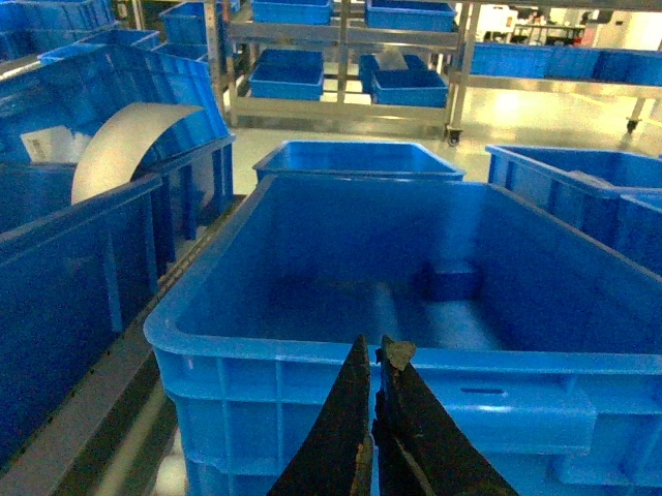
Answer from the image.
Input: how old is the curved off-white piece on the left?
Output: Can't tell its age from a photo.
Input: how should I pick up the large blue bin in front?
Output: Grip it under the rim on two opposite sides and keep it level as you lift.
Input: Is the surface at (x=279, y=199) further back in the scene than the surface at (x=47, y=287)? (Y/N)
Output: Y
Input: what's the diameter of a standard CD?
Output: 120 mm
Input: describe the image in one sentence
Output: A dark gripper points into a big, mostly empty blue bin, with more blue bins around it and a metal rack holding others in the background.
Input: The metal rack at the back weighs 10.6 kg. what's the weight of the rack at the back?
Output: 10.6 kg
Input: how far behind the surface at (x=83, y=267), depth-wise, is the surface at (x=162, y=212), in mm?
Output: 210
